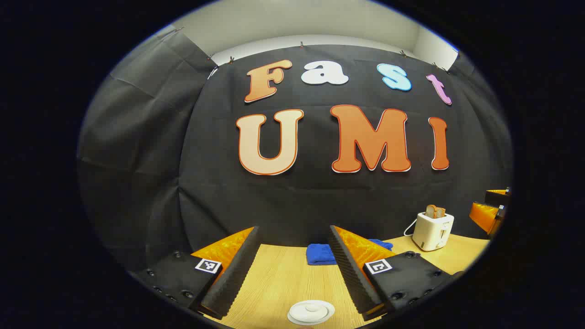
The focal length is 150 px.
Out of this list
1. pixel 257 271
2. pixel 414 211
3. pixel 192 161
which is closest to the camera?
pixel 257 271

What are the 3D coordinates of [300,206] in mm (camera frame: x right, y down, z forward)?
(25, 167, 607)

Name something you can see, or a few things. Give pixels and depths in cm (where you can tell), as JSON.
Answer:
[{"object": "folded blue cloth", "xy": [321, 253], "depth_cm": 50.2}, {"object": "white two-slot toaster", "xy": [432, 230]}, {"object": "small central knob", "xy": [311, 312]}, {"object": "light wood-grain table", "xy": [279, 283], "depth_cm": 33.4}]

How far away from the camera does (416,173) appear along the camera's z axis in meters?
0.496

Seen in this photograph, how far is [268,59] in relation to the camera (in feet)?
2.127

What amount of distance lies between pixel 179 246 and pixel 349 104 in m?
1.146

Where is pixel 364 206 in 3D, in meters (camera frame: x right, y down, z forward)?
(0.289, 0.164, 0.553)

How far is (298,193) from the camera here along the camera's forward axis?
604 millimetres

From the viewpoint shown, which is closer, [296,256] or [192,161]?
[296,256]

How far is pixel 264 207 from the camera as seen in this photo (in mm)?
629

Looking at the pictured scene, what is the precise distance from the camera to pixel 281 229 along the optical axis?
2.055ft

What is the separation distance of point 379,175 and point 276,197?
0.437 meters

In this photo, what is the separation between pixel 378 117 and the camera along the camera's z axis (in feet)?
1.718

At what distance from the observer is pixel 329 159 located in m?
0.574

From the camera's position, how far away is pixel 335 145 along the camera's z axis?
1.861 ft

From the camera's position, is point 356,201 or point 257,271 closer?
point 257,271

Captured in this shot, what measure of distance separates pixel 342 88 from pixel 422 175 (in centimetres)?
57.9

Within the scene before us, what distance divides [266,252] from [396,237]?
631 mm
